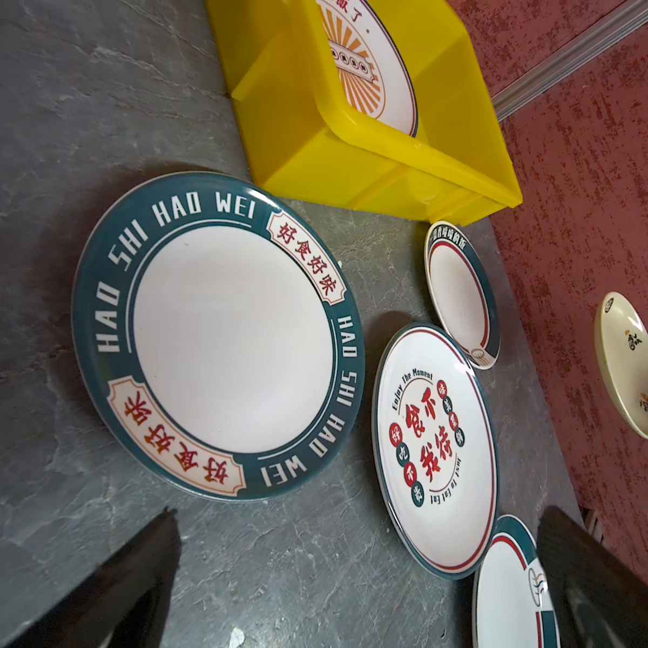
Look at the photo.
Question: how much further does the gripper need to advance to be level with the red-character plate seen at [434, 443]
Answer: 197mm

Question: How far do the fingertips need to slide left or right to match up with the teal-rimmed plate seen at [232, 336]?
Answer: 76mm left

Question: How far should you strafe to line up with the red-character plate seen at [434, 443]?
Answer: 72mm right

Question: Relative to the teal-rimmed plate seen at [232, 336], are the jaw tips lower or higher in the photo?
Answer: lower

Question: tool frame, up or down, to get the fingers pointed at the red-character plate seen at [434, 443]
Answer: down

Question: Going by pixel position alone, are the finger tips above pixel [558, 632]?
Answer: yes

